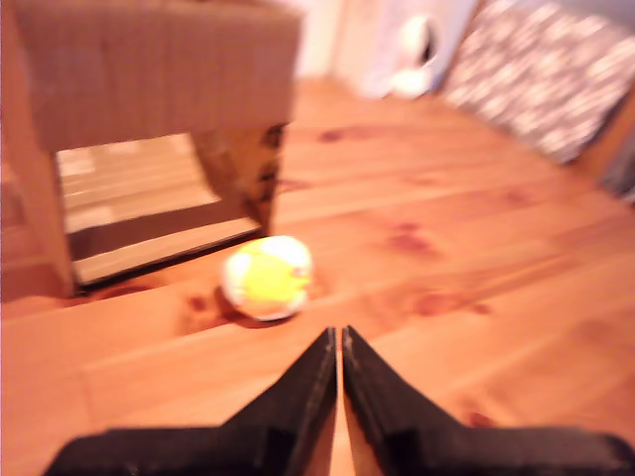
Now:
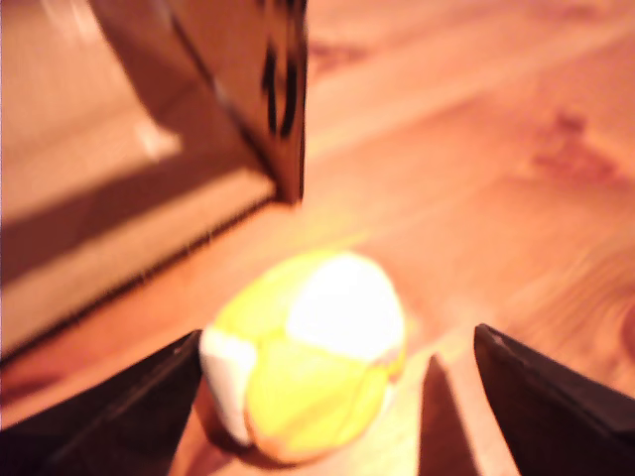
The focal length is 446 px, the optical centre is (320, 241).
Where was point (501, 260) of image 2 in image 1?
[364, 272]
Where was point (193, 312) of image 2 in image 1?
[216, 271]
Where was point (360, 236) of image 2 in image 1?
hidden
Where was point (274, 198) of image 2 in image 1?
[258, 235]
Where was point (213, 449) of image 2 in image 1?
[223, 316]
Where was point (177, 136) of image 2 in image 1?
[218, 198]
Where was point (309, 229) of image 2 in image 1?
hidden
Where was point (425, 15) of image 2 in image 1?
[344, 173]
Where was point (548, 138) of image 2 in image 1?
[397, 230]
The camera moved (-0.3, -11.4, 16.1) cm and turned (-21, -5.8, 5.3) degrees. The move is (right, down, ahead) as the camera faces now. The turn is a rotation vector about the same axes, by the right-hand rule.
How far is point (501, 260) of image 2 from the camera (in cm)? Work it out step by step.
In image 1: (364, 272)
Lens distortion: small
Without the rotation = (364, 272) rotated by (21, 5.8, -5.3) degrees = (409, 97)
Parallax in y = 97 − 260 = -163 px
Pixels from centre = 97 − 241 = -144 px
Depth = (focal length × move down − pixels from centre × move ahead) ÷ parallax = (446 × (-11.4) − (-144) × 16.1) ÷ (-163) = (-5084.4 − (-2318.4)) ÷ (-163) = -2766 ÷ (-163) = 17.0 cm
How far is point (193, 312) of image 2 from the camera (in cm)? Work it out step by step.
In image 1: (216, 271)
Lens distortion: small
Without the rotation = (216, 271) rotated by (21, 5.8, -5.3) degrees = (255, 112)
Parallax in y = 112 − 312 = -200 px
Pixels from centre = 112 − 241 = -129 px
Depth = (focal length × move down − pixels from centre × move ahead) ÷ parallax = (446 × (-11.4) − (-129) × 16.1) ÷ (-200) = (-5084.4 − (-2076.9)) ÷ (-200) = -3007.5 ÷ (-200) = 15.0 cm
